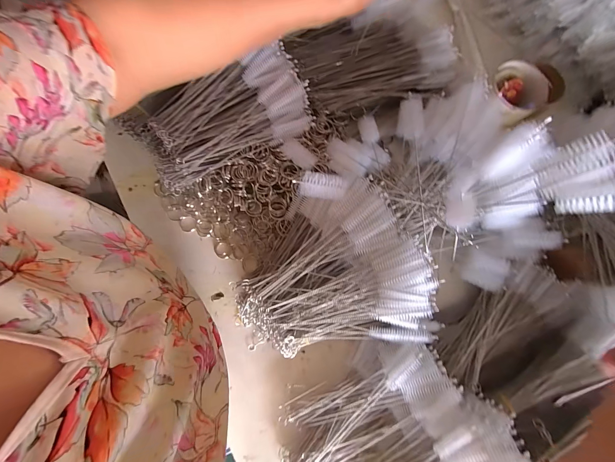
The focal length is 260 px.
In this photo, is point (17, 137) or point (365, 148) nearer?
point (17, 137)

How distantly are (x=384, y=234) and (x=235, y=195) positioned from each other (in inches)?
8.46

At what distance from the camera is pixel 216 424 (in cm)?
21.7

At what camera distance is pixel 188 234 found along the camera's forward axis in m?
0.390

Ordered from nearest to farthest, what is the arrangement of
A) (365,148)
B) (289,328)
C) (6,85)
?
1. (6,85)
2. (289,328)
3. (365,148)

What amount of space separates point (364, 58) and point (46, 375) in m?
0.475

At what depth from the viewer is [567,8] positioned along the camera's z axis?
0.383m

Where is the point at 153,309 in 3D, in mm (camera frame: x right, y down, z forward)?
(-131, 66, 222)

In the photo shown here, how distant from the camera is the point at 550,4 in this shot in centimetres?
38.7

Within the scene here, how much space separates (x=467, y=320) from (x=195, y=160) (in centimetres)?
43.7

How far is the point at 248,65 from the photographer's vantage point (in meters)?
0.344

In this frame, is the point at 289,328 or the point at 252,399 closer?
the point at 289,328

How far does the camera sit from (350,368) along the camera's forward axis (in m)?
0.350

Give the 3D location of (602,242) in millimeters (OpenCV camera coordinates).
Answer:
(376, 15, 333)

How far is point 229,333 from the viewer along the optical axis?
368 mm

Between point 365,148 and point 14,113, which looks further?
point 365,148

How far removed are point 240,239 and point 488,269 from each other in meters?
0.347

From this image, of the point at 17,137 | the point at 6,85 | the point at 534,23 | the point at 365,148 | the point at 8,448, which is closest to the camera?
the point at 8,448

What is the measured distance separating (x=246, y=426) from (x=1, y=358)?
0.304 m

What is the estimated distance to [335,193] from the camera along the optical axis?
0.893 feet

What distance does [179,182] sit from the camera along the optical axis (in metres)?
0.379

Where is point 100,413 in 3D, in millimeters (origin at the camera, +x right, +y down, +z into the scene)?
(-124, 109, 156)

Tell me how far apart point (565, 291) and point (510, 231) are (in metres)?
0.096
